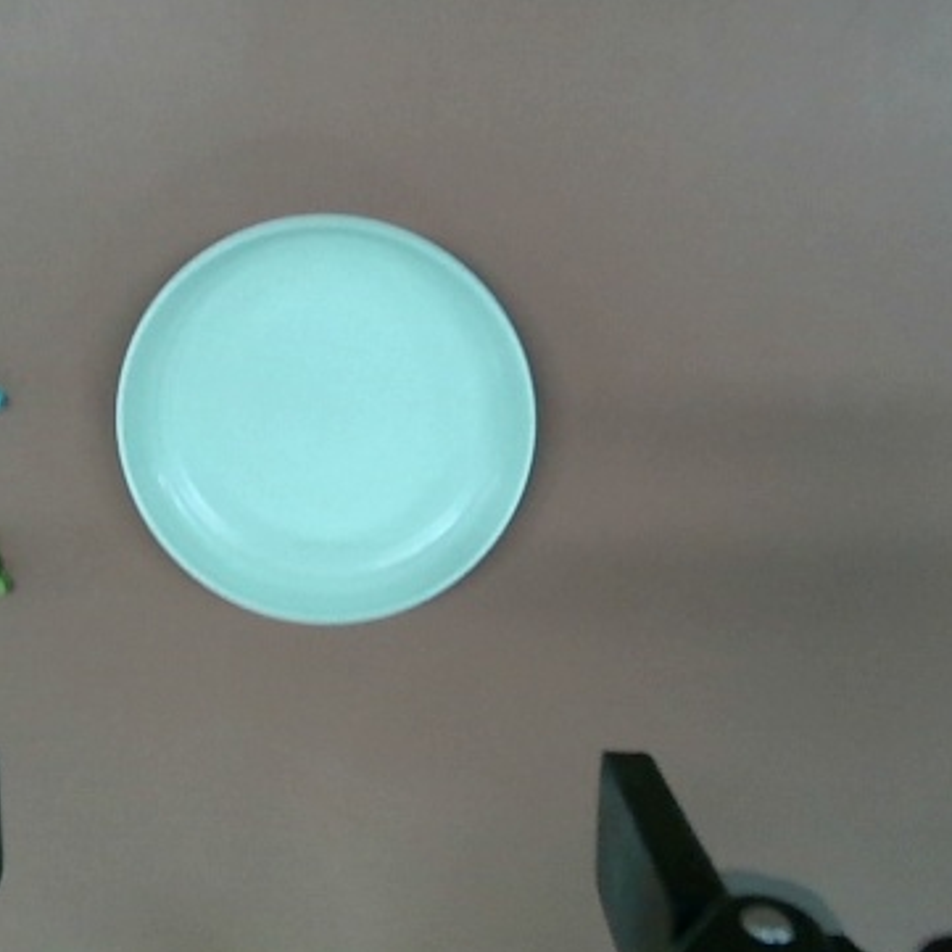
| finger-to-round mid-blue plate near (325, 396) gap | 343 millimetres |
